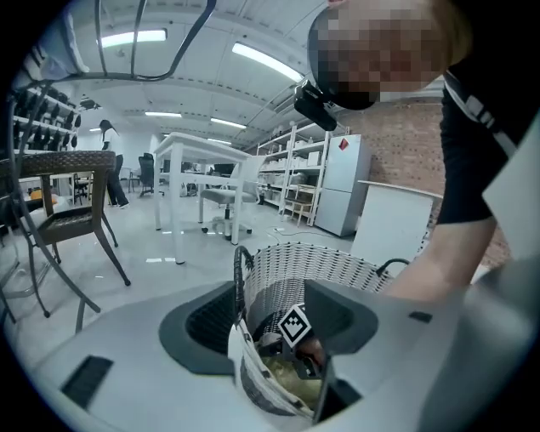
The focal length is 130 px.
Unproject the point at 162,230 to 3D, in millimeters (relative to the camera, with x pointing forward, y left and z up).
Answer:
(1151, 1161, -148)

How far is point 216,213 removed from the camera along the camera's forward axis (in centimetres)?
209.0

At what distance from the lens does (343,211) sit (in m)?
1.708

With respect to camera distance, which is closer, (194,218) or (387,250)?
(387,250)

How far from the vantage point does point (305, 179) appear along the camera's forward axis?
2.626 metres

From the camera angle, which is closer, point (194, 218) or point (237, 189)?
point (237, 189)

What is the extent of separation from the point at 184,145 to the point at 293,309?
2.842 feet

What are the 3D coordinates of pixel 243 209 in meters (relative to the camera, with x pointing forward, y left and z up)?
(2.682, 0.559, 0.136)

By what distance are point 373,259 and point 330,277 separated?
0.712 metres

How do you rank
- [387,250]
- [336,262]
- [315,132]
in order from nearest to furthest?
[336,262] → [387,250] → [315,132]

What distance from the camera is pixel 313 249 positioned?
1.322 ft

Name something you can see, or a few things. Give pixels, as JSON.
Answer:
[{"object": "dark chair", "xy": [61, 181]}, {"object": "white table", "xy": [197, 156]}]

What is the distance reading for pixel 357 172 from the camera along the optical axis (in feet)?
5.134

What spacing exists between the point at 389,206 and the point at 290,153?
2475 mm

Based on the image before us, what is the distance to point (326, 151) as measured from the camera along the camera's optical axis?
1.908m

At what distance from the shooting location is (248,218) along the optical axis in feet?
6.837

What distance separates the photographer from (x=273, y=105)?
3020 mm

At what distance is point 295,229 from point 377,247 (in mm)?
1235
